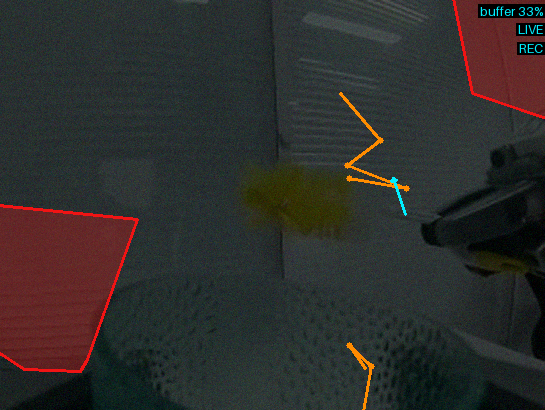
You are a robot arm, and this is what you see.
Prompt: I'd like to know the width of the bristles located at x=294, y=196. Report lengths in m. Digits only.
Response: 0.057

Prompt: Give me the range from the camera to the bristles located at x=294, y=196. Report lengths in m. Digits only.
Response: 0.228

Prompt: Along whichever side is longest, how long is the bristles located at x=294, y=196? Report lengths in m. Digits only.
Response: 0.090

